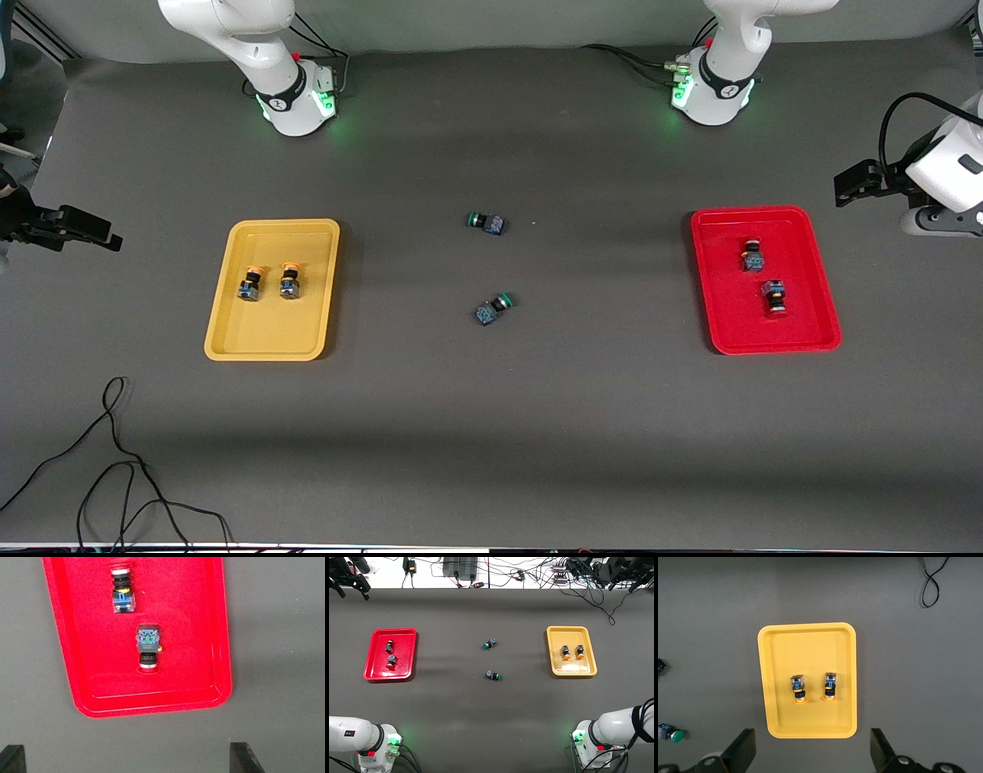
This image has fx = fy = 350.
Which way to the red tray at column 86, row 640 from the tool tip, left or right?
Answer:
left
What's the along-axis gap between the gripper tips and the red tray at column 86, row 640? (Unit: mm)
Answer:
422 millimetres
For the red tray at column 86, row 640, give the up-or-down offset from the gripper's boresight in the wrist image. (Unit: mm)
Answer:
16 millimetres up
